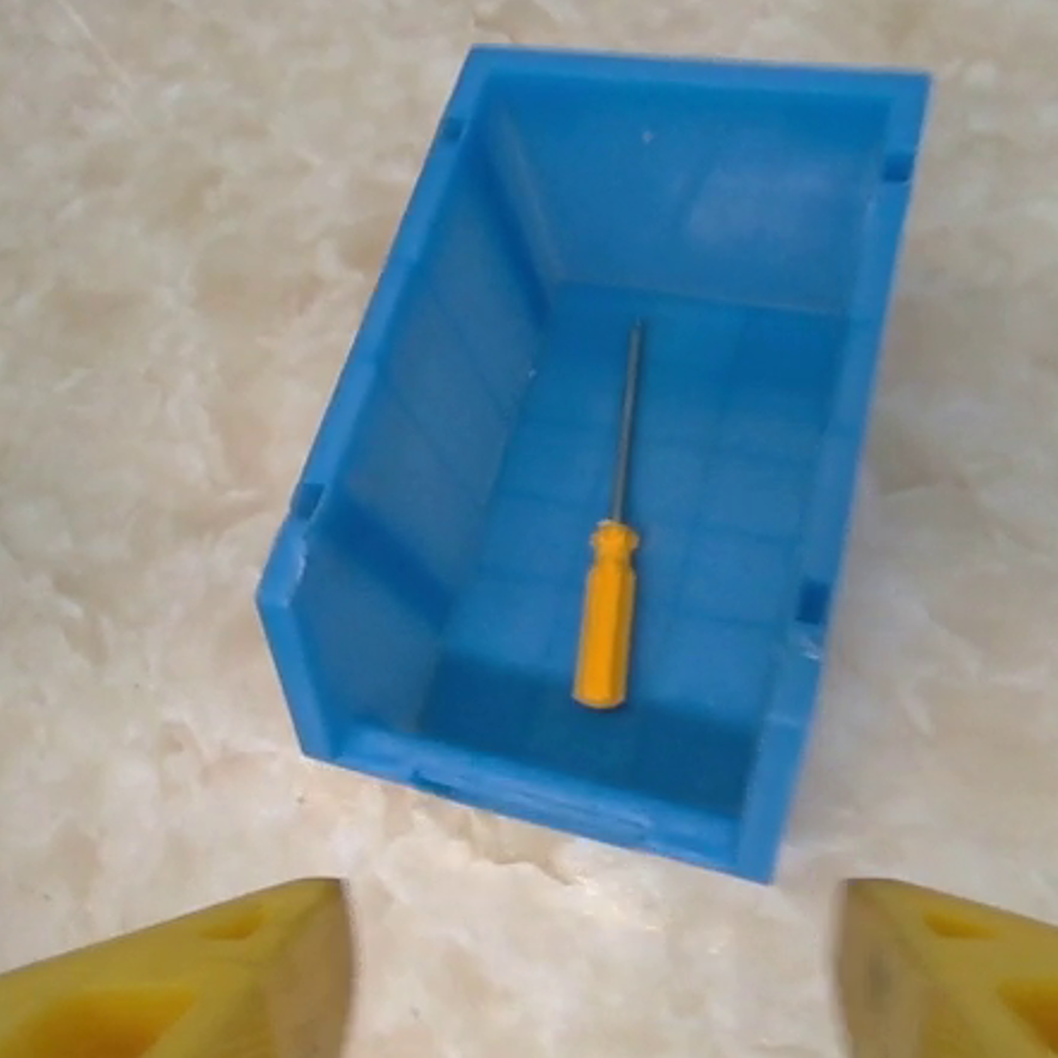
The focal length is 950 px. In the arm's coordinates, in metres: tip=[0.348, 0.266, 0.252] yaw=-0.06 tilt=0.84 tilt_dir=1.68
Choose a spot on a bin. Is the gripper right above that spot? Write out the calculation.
Bin: at (386, 453)
Going straight down, the gripper lands at: (727, 936)
Offset right in the picture ≈ -0.093 m
Offset up in the picture ≈ 0.143 m
Picture right, in the arm's axes = (cos(yaw), sin(yaw)) = (cos(-0.06), sin(-0.06)) = (0.998, -0.060)
Picture up, in the arm's axes = (-sin(yaw), cos(yaw)) = (0.060, 0.998)
Move = offset right × picture right + offset up × picture up = -0.093 × (0.998, -0.060) + 0.143 × (0.060, 0.998) = (-0.084, 0.148) m
New position = tip + move = (0.348, 0.266) + (-0.084, 0.148) = (0.264, 0.414) m
Length of the move = √((-0.084)² + 0.148²) = 0.170 m
Lined up (within 0.02 m)? 0.170 ≥ 0.02, so no
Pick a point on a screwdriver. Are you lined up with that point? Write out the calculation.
Screwdriver: at (606, 597)
Going straight down, the gripper lands at: (727, 936)
Offset right in the picture ≈ -0.035 m
Offset up in the picture ≈ 0.114 m
Picture right, in the arm's axes = (cos(yaw), sin(yaw)) = (cos(-0.06), sin(-0.06)) = (0.998, -0.060)
Picture up, in the arm's axes = (-sin(yaw), cos(yaw)) = (0.060, 0.998)
Move = offset right × picture right + offset up × picture up = -0.035 × (0.998, -0.060) + 0.114 × (0.060, 0.998) = (-0.028, 0.116) m
New position = tip + move = (0.348, 0.266) + (-0.028, 0.116) = (0.320, 0.382) m
Length of the move = √((-0.028)² + 0.116²) = 0.119 m
Lined up (within 0.02 m)? 0.119 ≥ 0.02, so no
